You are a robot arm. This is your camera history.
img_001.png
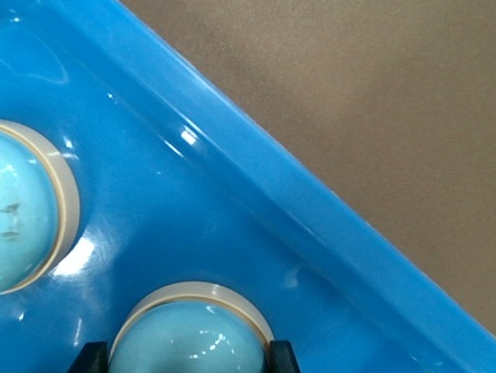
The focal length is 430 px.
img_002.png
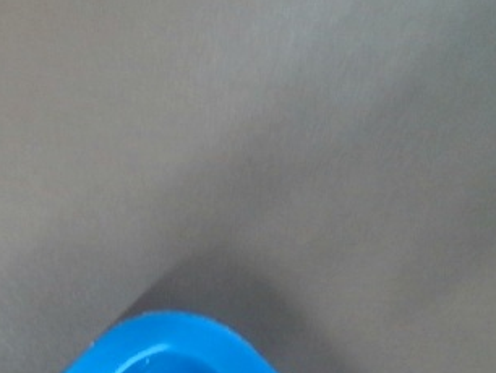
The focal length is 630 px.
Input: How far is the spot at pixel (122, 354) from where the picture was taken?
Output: 0.206 m.
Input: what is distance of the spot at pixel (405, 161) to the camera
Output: 0.242 m.
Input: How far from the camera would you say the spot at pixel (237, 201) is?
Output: 0.240 m.
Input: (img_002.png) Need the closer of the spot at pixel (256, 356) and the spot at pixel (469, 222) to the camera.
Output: The spot at pixel (256, 356).
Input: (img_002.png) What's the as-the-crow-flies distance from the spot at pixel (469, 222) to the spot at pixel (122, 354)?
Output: 0.135 m.
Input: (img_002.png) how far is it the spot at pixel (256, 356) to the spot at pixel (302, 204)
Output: 0.061 m.
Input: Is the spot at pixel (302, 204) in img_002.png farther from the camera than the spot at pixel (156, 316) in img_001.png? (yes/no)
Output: Yes.
